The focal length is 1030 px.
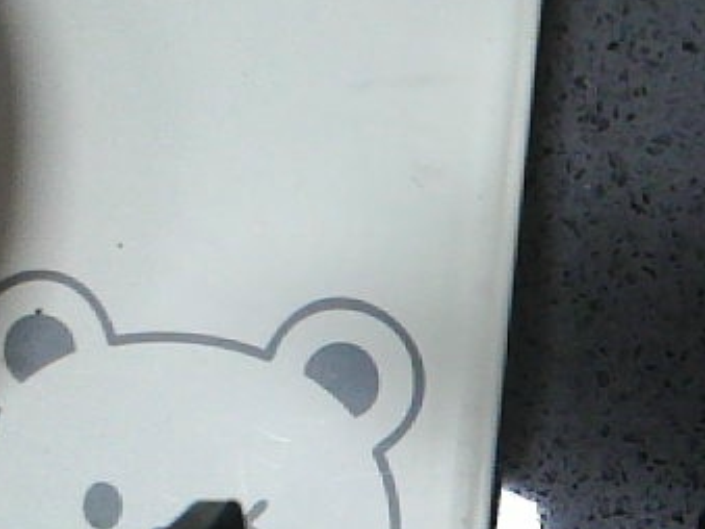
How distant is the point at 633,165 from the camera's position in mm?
210

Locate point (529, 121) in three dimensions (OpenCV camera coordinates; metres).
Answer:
(0.036, -0.029, 0.208)

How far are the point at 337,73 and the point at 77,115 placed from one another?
0.193 ft

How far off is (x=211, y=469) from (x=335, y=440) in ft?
0.10

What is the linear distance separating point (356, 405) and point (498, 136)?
0.06 metres

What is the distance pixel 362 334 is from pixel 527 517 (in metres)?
0.05

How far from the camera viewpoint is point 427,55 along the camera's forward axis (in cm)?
21.7

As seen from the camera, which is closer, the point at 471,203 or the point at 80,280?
the point at 471,203

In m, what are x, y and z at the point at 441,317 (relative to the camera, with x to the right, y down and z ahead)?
(0.019, 0.011, 0.216)

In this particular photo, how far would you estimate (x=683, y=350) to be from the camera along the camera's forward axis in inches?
8.12

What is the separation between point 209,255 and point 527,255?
0.227 feet

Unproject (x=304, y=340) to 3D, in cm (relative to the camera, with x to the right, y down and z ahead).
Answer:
(-1.0, 1.6, 22.3)

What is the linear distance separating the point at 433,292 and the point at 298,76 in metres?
0.05

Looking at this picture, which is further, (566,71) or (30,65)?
(30,65)

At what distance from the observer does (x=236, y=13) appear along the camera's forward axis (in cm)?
22.7

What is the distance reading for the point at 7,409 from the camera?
24.0 cm

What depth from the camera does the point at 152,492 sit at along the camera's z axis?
231 millimetres

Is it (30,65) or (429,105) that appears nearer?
(429,105)

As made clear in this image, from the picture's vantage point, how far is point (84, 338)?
0.24 m

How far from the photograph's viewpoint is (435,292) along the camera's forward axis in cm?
21.6

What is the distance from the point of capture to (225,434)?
22.8 cm
